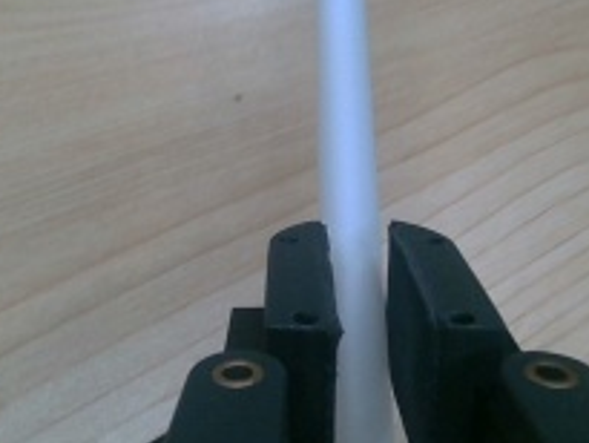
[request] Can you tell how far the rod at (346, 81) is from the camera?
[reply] 12.6 cm
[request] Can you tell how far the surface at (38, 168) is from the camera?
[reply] 16.8 cm
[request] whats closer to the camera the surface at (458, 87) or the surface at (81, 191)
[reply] The surface at (81, 191)
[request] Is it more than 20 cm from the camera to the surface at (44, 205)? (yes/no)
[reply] No
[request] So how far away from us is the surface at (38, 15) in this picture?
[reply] 19.9 cm
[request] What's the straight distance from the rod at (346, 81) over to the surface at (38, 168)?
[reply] 9.1 cm
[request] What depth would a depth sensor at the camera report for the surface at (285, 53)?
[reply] 20.4 cm
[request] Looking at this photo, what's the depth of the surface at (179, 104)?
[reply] 18.6 cm
